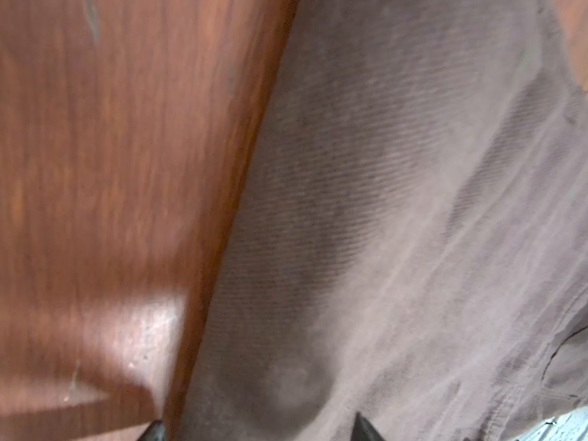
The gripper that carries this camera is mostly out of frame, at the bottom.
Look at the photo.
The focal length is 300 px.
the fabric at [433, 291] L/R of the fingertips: Right.
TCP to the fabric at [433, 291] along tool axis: 4 centimeters.
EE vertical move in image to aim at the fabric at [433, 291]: Up.
